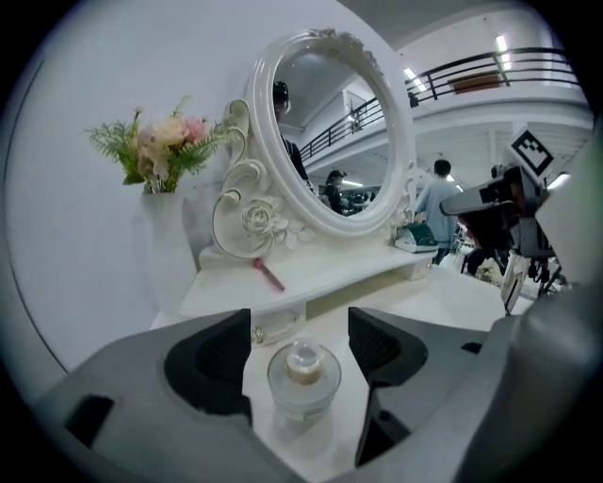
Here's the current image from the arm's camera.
Operator: What's the camera depth reading for the surface at (x=257, y=281) (cm)? A rough figure will do. Tell me briefly.
Robot: Depth: 23 centimetres.
Operator: Identify the one closer to the camera: the surface at (x=402, y=162) or the surface at (x=318, y=288). Tell me briefly.
Robot: The surface at (x=318, y=288) is in front.
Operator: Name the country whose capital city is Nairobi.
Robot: Nairobi is the capital of Kenya.
Operator: What's the depth of the point @ (x=258, y=333) in this frame (cm)? A rough figure will do. Tell me briefly.
Robot: The point @ (x=258, y=333) sits about 18 centimetres away.
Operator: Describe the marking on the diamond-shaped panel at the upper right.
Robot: It has a black and white blocky pattern, like a fiducial marker.
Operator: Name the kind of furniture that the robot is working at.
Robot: A white dressing table
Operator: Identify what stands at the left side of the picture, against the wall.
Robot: It is a tall white vase holding an arrangement of flowers and greenery.
